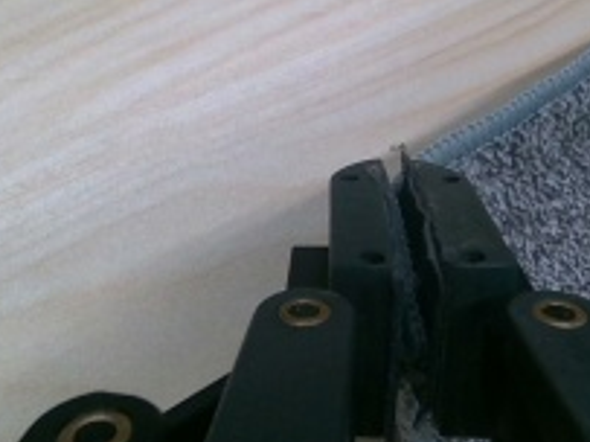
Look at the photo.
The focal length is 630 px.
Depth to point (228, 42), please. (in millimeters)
155
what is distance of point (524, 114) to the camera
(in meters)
0.155
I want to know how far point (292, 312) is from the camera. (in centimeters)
7.6
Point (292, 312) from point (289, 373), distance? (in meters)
0.012
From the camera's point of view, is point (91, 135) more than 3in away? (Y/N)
Y
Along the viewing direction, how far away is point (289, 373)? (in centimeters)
6.5
